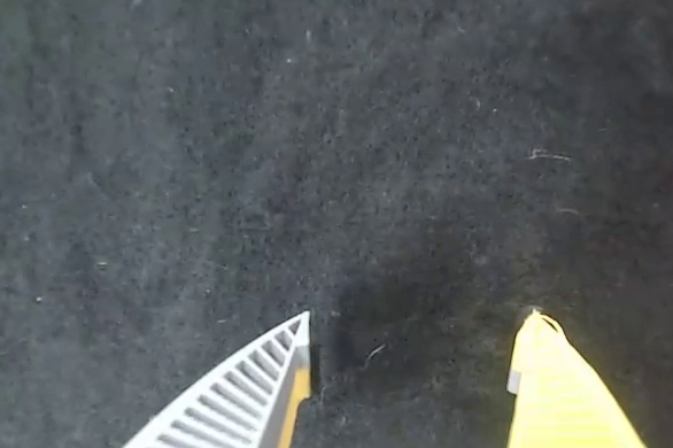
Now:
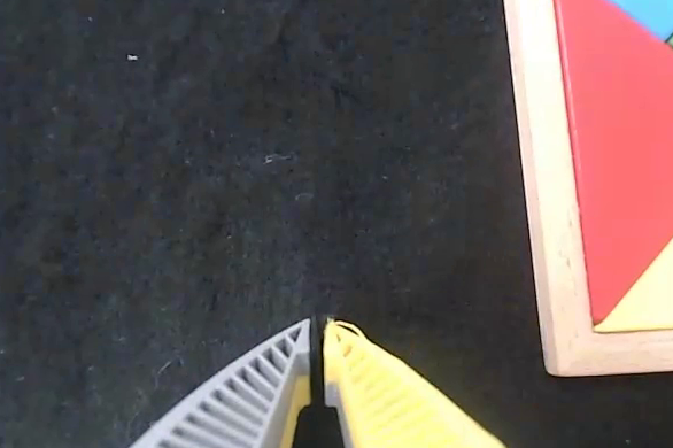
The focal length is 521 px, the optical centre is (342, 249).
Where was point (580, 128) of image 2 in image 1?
out of view
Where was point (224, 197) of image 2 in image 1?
[470, 182]
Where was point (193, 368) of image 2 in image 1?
[391, 351]
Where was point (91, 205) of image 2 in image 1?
[321, 152]
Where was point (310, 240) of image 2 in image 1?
[550, 255]
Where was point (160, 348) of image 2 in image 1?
[362, 323]
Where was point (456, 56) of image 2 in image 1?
out of view
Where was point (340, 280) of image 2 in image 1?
[569, 305]
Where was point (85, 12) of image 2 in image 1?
out of view
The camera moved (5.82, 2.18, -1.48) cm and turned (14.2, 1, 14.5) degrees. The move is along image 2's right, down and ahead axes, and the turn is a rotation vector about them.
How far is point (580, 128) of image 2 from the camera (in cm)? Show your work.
Match in image 1: out of view, so can't triangulate
Estimated depth ~ 13.5 cm
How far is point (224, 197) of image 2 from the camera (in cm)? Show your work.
Match in image 1: (470, 182)
Lens distortion: small
Without the rotation = (470, 182) rotated by (-14.2, -1, -14.5) degrees = (455, 282)
Disparity in x = 455 - 224 = 231 px
Pixels from centre = 455 - 342 = 113 px
Depth = (focal length * move right - pixels from centre * move ahead) / disparity = (521 * 5.82 - 113 * (-1.48)) / 231 = (3032.22 - (-167.24)) / 231 = 3199.46 / 231 = 13.9 cm
